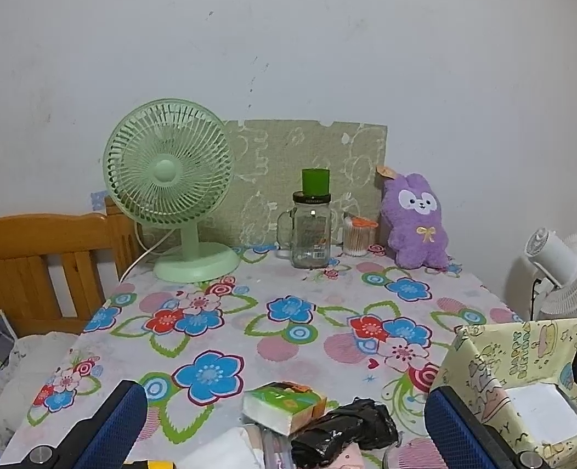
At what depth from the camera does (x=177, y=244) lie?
2.503 ft

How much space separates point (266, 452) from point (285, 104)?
2.106 feet

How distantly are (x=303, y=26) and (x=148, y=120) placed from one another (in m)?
0.405

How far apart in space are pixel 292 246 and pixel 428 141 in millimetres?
412

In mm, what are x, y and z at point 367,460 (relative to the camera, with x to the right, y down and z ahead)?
(72, 196, 243)

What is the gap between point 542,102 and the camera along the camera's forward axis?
0.698 m

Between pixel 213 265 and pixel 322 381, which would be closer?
pixel 322 381

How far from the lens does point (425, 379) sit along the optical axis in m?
0.341

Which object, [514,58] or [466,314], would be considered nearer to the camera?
[466,314]

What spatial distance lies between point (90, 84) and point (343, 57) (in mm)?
564

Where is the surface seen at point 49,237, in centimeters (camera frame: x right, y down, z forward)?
(-58.6, -1.7, 68.1)

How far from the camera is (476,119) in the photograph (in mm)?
713

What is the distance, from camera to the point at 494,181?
0.761m

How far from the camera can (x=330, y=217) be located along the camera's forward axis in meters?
0.628

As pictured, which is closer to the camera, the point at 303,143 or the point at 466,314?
the point at 466,314

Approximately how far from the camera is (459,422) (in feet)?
0.256

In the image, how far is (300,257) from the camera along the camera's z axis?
0.639 m
